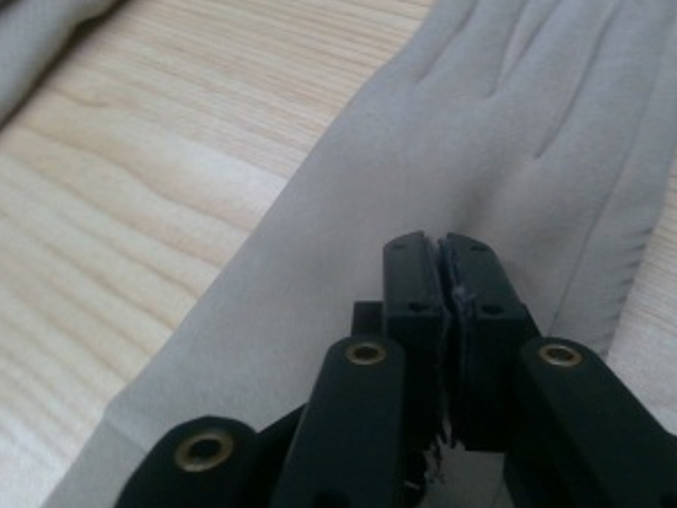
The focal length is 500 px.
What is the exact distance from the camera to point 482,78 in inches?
5.30

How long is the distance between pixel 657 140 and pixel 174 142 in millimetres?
131

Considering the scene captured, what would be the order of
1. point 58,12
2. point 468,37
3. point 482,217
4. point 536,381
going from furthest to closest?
point 58,12, point 468,37, point 482,217, point 536,381

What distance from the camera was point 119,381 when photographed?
11.9 centimetres

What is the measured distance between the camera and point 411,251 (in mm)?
94

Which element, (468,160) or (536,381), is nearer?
(536,381)

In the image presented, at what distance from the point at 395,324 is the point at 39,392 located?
3.61 inches

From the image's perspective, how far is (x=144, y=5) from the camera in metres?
0.182

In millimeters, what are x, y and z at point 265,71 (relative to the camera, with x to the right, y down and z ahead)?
(-23, -57, 159)

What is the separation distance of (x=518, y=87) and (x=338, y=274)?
0.235 feet

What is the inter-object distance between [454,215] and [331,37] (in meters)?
0.087

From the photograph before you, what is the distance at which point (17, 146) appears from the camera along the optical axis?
0.158 meters

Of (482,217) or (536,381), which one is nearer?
(536,381)

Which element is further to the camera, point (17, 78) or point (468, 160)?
point (17, 78)

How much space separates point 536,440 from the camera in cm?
6.4

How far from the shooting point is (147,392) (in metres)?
0.099

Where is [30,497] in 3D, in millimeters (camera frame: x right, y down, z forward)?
(-64, 51, 110)

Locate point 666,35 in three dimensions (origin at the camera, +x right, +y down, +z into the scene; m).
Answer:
(0.098, -0.065, 0.138)

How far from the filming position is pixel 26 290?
0.441 ft

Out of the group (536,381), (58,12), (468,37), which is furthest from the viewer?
(58,12)

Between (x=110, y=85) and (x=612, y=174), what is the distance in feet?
0.496

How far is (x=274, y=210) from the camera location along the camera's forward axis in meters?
0.124
